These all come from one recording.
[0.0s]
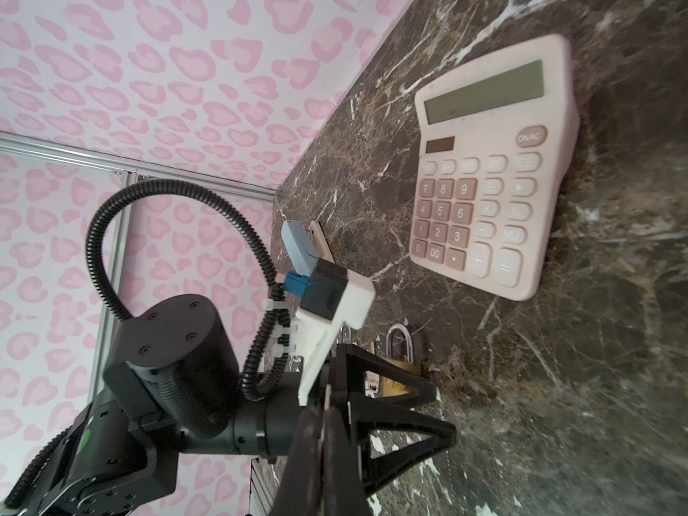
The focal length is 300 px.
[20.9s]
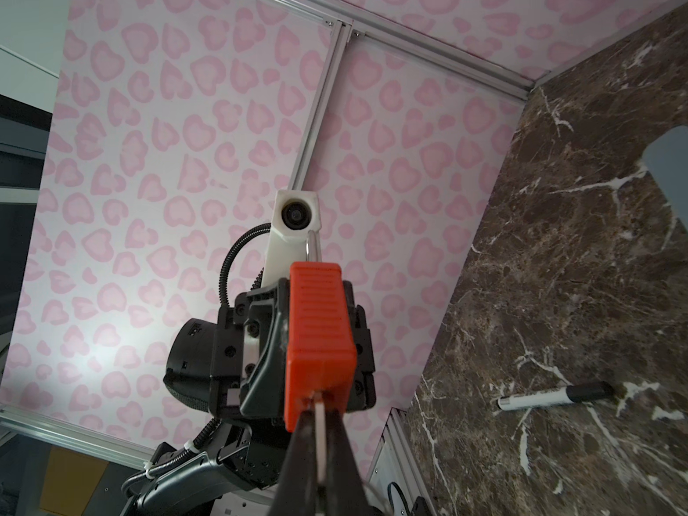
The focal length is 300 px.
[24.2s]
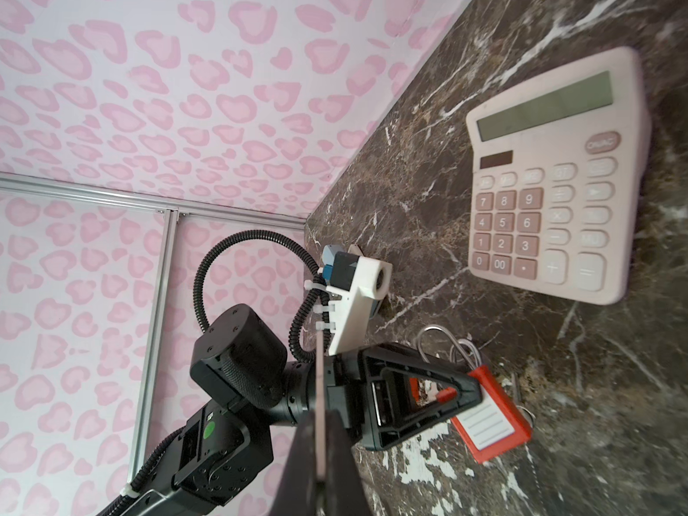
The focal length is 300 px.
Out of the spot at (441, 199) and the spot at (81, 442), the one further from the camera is the spot at (81, 442).
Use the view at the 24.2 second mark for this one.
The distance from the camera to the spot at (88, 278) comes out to 710 millimeters.
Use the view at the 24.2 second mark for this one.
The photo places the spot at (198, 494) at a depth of 259 millimeters.
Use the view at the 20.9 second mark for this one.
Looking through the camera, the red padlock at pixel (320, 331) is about 91 millimeters away.
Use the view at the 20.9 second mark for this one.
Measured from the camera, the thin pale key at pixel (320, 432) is 79 millimeters away.
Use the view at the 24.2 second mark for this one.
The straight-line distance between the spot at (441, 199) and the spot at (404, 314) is 150 millimeters.
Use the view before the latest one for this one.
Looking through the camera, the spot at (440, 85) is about 659 millimeters away.
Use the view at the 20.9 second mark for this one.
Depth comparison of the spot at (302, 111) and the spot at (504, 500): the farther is the spot at (302, 111).
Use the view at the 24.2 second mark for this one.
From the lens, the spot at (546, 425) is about 240 millimeters away.
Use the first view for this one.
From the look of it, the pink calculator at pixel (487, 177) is 218 millimeters from the camera.
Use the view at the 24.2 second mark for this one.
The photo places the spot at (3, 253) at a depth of 648 millimeters.
